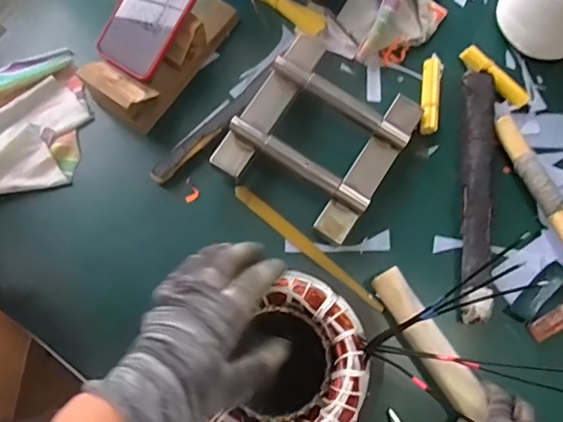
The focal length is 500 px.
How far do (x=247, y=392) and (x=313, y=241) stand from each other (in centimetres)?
26.3

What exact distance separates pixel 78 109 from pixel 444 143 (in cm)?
45.0

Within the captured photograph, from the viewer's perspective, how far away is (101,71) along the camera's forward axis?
586 millimetres

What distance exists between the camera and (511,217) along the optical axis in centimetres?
58.6

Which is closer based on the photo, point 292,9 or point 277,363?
point 277,363

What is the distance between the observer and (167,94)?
0.619 m

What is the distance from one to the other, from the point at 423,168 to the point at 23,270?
484 mm

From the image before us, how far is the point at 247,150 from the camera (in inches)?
22.50

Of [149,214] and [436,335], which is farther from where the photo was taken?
[149,214]

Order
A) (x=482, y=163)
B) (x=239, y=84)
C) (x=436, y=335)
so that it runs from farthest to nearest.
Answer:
(x=239, y=84) → (x=482, y=163) → (x=436, y=335)

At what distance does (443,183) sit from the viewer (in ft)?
1.937

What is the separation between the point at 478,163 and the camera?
573mm

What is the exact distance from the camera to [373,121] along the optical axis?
57.8 centimetres

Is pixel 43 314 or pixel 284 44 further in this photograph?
pixel 284 44

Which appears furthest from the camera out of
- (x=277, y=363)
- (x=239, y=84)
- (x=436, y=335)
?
(x=239, y=84)

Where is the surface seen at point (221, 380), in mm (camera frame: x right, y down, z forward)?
(-38, 109, 325)

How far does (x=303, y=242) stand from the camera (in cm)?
58.3

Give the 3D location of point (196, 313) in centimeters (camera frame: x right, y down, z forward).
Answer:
(-5.6, 6.7, 33.1)

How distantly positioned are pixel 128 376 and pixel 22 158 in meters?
0.387

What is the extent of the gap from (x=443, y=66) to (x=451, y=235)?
0.219 m

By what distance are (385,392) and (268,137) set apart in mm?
303

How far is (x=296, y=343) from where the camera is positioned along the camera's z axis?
0.533 meters

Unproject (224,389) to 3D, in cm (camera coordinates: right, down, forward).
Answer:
(-3.7, 11.5, 32.4)
